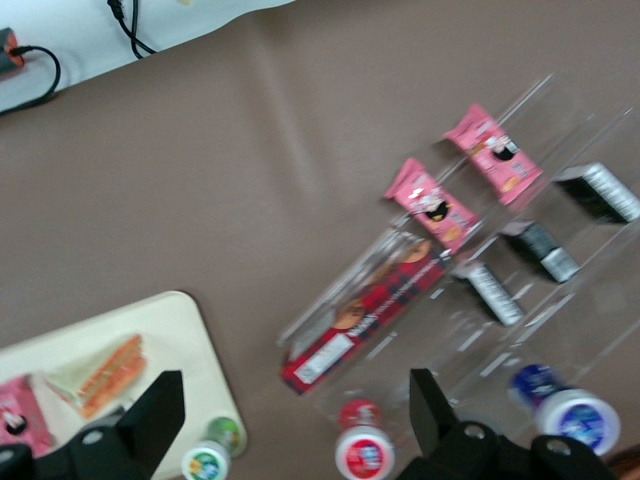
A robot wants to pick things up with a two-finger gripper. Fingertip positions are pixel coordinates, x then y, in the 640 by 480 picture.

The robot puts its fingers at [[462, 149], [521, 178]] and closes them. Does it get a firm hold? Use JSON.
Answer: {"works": false, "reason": "too_narrow"}

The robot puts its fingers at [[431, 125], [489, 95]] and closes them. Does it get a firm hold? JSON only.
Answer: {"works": false, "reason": "slips"}

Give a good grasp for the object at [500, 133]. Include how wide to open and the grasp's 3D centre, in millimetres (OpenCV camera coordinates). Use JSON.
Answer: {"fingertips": [[463, 180], [521, 147]], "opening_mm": 87, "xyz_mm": [222, -101, 507]}

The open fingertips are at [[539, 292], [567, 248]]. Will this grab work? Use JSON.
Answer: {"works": true}

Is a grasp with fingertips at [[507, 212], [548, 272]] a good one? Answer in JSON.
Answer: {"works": false, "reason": "finger_hits_object"}

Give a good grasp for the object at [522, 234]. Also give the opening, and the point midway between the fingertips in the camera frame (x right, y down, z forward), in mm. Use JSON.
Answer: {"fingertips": [[517, 215], [549, 286]], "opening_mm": 89, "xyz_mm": [238, 12, 436]}

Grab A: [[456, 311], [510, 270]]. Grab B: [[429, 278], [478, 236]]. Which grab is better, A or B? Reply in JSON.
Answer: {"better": "A", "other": "slips"}

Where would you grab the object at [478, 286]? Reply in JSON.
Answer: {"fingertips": [[465, 307], [501, 275]]}

